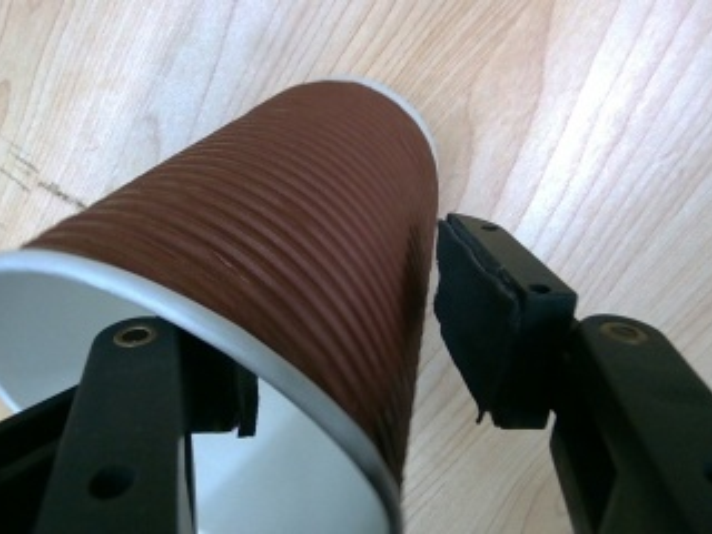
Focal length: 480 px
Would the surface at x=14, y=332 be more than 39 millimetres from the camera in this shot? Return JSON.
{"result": true}
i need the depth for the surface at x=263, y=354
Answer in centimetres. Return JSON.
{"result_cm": 6.9}
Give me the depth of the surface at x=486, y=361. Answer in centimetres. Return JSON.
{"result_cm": 8.8}
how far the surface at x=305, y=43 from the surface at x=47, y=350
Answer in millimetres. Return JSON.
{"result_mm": 134}
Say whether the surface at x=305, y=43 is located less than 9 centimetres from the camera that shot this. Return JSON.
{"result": false}
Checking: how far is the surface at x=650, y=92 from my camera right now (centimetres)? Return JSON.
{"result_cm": 17.6}
